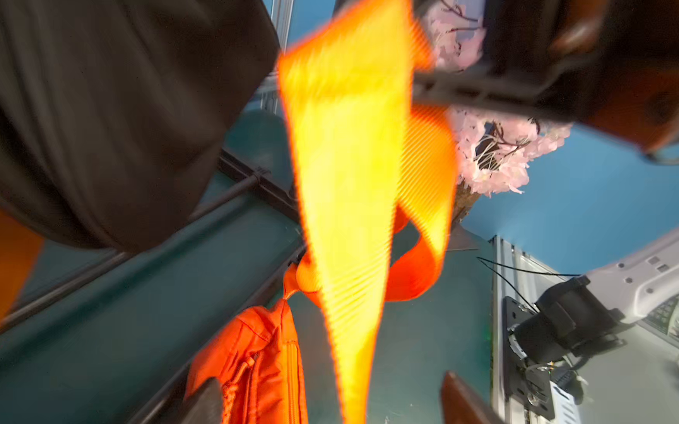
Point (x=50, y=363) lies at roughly 8.5 inches from the camera.
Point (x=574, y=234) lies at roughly 24.4 inches from the camera.
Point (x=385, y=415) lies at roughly 11.4 inches from the camera.
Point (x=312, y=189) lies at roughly 2.4 inches from the camera.
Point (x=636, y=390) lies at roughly 18.3 inches from the camera.
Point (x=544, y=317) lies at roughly 15.0 inches from the camera.
